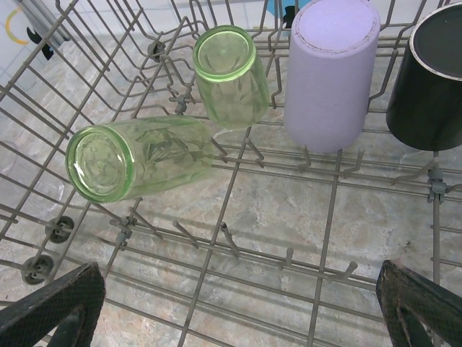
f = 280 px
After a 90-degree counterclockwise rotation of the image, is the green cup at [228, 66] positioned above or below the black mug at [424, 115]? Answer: Below
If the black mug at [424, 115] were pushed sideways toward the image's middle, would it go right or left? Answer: Left
